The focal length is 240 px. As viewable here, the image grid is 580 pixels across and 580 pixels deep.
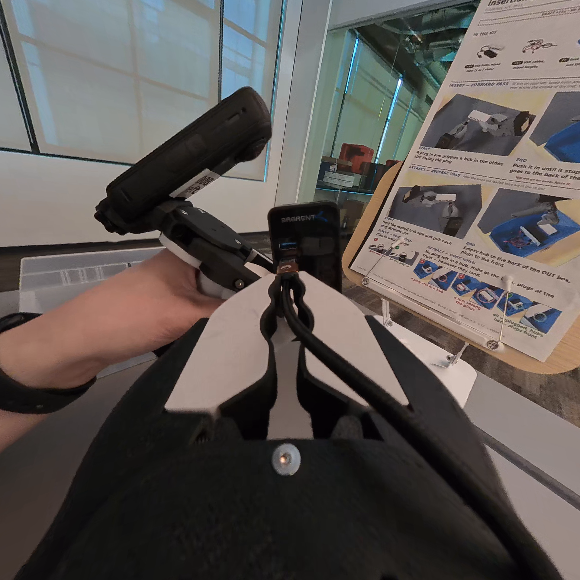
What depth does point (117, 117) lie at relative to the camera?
2.11 m

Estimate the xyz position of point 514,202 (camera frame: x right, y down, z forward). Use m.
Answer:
(0.300, -0.117, 0.325)

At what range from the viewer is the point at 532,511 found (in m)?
0.28

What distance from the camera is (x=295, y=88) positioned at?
116.57 inches

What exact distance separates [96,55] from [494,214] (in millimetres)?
2914

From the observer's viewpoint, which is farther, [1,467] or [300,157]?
[300,157]

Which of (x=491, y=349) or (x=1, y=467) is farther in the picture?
(x=491, y=349)

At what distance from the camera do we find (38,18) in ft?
5.37

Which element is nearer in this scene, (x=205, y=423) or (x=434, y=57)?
(x=205, y=423)

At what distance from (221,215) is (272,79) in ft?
5.58

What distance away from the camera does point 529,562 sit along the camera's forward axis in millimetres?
41

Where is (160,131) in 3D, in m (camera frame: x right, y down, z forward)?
(-1.259, -1.544, 2.366)

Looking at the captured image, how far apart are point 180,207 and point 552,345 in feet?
1.39

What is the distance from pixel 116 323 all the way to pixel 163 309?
2.7 cm

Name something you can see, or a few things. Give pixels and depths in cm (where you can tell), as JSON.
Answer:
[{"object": "black USB cable", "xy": [314, 341]}, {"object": "hub", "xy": [304, 241], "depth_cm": 17.6}]

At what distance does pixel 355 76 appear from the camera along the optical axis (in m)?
3.75

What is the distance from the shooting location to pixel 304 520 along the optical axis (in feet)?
0.14

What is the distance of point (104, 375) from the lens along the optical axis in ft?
1.09
